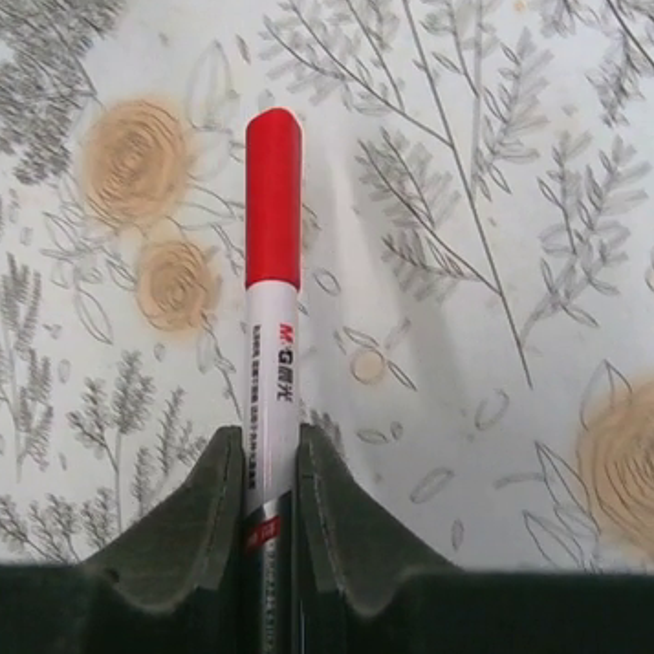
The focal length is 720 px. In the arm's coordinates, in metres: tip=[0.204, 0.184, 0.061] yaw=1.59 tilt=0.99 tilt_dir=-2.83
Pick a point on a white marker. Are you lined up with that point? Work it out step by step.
White marker: at (275, 341)
Spot straight below the gripper: (348, 429)
Offset right in the image ~ 0.007 m (measured in the arm's xy plane; from this camera angle, the point appears left of the landing spot)
Offset up in the image ~ 0.019 m
Image right, in the arm's axes = (cos(yaw), sin(yaw)) = (cos(1.59), sin(1.59)) = (-0.019, 1.000)
Image up, in the arm's axes = (-sin(yaw), cos(yaw)) = (-1.000, -0.019)
Move = offset right * image right + offset up * image up = 0.007 * (-0.019, 1.000) + 0.019 * (-1.000, -0.019) = (-0.019, 0.007) m
New position = tip + move = (0.204, 0.184) + (-0.019, 0.007) = (0.185, 0.191) m
Distance to move = sqrt((-0.019)**2 + 0.007**2) = 0.02025 m
Lined up (within 0.02 m)? 0.02025 >= 0.02, so no
